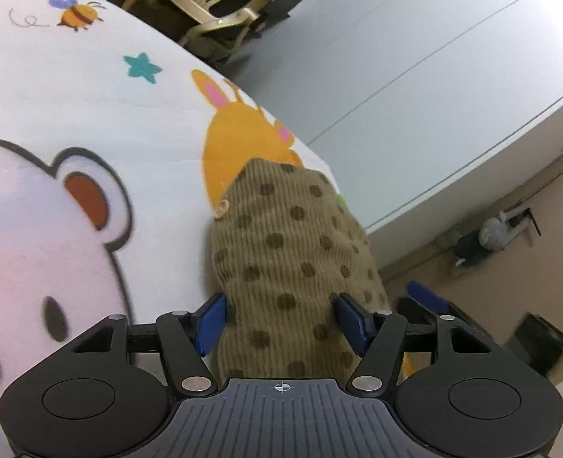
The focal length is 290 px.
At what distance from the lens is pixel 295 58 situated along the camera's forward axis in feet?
3.784

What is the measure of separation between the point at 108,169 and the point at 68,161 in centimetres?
3.0

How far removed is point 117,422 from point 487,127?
885 mm

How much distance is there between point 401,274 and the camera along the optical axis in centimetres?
129.2

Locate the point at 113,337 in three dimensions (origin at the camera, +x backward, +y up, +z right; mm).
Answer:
(-76, -33, -52)

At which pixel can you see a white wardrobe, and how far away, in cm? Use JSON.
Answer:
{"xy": [416, 71], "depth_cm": 77.3}

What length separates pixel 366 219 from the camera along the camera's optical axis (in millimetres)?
841

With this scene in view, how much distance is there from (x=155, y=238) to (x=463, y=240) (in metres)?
1.217

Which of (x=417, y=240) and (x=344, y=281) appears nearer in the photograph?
(x=344, y=281)

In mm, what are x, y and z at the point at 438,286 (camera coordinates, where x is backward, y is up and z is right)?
(-1161, -252, 703)

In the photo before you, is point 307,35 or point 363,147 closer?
point 363,147

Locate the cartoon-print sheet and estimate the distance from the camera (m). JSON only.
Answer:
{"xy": [68, 110], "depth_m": 0.154}

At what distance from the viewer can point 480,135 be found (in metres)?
0.632

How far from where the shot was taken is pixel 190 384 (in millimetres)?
61

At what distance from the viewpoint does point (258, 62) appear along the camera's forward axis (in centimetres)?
133.3

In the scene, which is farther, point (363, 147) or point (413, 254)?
point (413, 254)

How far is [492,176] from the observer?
0.738 meters

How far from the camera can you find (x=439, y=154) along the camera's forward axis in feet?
2.329

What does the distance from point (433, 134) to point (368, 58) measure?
0.411m
